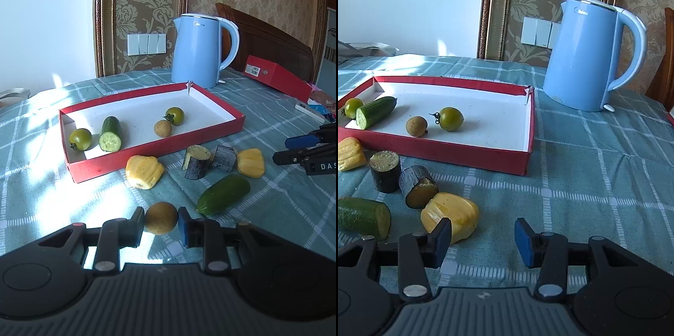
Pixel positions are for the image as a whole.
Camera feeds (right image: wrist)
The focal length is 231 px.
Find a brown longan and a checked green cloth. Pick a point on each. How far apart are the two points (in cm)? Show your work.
Brown longan: at (417, 126), depth ≈ 29.2 cm
Checked green cloth: at (608, 179), depth ≈ 28.1 cm
Difference in the image plane ≈ 26.7 cm
Depth difference = 29.2 - 28.1 = 1.1 cm
Total distance = √(difference in the image plane² + depth difference²) = √(26.7² + 1.1²) = 26.7 cm
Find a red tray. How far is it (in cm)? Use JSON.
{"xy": [436, 149], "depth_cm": 26.1}
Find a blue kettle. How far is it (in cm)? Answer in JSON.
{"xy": [590, 56], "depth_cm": 37.1}
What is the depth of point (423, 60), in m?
0.585
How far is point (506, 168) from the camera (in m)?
0.263
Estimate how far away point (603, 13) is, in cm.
30.8
